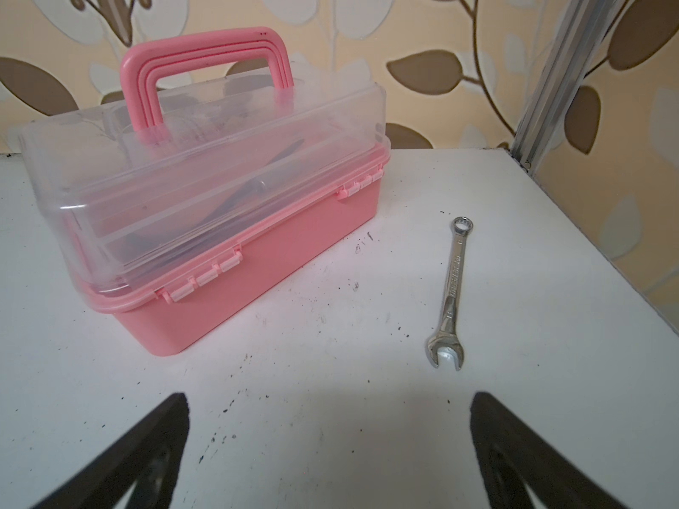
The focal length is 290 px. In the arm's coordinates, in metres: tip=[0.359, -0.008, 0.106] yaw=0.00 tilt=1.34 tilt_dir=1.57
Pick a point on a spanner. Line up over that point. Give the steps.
Spanner: pixel (451, 290)
Spot straight below the gripper: (331, 492)
Error right in the picture ~ 0.108 m
Error up in the picture ~ 0.133 m
Picture right, in the arm's axes = (cos(yaw), sin(yaw)) = (cos(0.00), sin(0.00)) = (1.000, 0.000)
Picture up, in the arm's axes = (-sin(yaw), cos(yaw)) = (0.000, 1.000)
Move = error right * picture right + error up * picture up = 0.108 * (1.000, 0.000) + 0.133 * (0.000, 1.000) = (0.108, 0.133) m
Target = tip + move = (0.359, -0.008) + (0.108, 0.133) = (0.467, 0.125) m
Length of the move = sqrt(0.108**2 + 0.133**2) = 0.171 m
Already lined up (within 0.02 m)? 0.171 >= 0.02, so no
